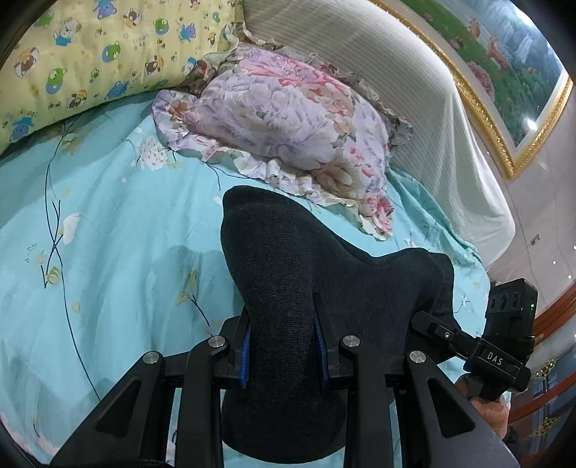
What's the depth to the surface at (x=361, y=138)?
~346mm.

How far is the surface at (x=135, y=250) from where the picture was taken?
~158mm.

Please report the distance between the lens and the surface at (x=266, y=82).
~277mm.

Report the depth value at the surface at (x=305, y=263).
~118mm.

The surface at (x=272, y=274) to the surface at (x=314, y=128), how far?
~281mm.

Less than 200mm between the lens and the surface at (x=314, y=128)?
No.

